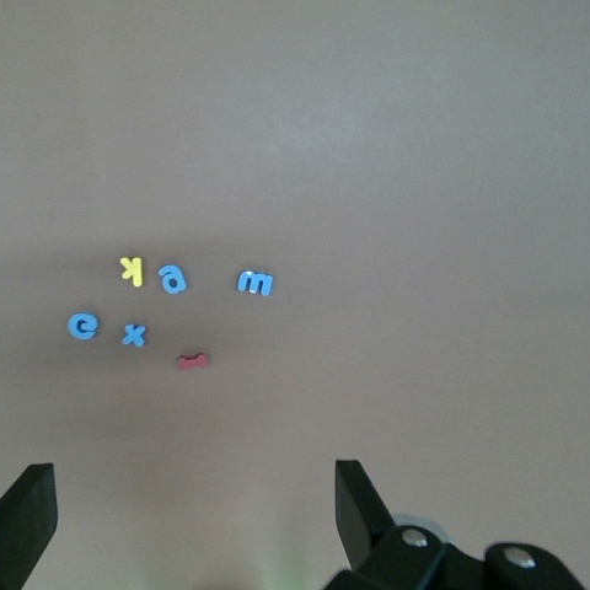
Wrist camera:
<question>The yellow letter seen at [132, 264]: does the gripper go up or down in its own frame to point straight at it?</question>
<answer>up</answer>
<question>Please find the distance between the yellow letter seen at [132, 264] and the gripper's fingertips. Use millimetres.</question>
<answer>about 395 mm</answer>
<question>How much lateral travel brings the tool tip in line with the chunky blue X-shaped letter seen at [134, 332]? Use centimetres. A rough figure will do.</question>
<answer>9 cm left</answer>
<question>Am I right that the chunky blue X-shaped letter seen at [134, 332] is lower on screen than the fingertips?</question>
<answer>no</answer>
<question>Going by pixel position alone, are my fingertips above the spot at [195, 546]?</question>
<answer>yes</answer>
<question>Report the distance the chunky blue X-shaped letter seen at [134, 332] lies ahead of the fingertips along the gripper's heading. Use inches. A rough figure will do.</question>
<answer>about 15 in</answer>
